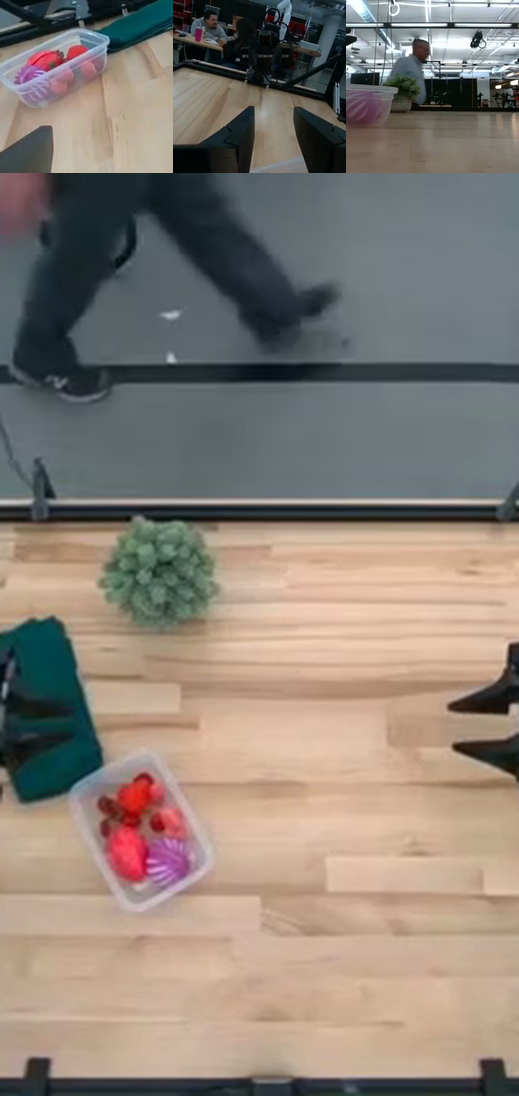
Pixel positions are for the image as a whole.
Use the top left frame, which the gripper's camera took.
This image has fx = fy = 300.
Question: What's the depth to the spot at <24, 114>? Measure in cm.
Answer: 44.5 cm

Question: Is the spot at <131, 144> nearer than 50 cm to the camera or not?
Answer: yes

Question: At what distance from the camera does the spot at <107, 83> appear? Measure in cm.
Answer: 45.3 cm

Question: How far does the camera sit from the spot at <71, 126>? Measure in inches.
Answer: 15.1 in

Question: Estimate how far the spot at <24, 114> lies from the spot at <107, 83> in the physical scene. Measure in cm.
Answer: 13.3 cm

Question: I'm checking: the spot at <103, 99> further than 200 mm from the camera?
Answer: yes

